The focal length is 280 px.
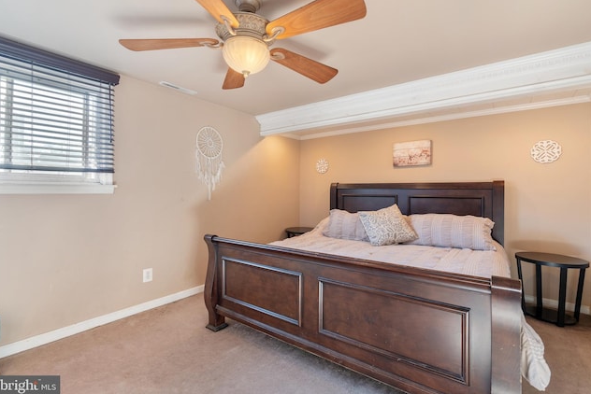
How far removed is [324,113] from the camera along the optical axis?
3343 millimetres

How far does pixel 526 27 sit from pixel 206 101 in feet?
9.55

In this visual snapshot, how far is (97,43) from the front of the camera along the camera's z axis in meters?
2.04

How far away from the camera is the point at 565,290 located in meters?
2.44

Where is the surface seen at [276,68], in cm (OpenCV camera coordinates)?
(-17, -112, 243)

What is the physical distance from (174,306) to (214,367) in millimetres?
1207

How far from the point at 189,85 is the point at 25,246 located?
192 centimetres

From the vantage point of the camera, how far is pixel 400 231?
2878 millimetres

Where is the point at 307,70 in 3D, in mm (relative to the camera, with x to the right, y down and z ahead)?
(78, -840, 1851)

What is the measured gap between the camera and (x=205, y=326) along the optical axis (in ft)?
8.06

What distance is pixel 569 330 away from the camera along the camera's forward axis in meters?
2.41

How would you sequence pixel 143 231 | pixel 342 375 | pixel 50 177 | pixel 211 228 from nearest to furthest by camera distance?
pixel 342 375 < pixel 50 177 < pixel 143 231 < pixel 211 228

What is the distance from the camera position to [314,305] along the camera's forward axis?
5.92ft

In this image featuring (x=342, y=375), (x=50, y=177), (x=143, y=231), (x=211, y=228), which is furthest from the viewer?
(x=211, y=228)

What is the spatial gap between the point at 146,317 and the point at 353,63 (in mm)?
2945

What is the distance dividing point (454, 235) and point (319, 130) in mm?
2388

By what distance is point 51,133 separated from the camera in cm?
218

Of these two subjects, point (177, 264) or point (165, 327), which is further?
point (177, 264)

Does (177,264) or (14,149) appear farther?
(177,264)

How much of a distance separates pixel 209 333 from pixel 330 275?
129 cm

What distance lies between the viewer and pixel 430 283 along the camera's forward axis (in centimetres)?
140

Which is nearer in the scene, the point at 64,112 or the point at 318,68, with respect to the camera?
the point at 318,68

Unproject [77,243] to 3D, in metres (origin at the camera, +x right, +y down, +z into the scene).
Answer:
(-1.83, 0.39, 2.34)
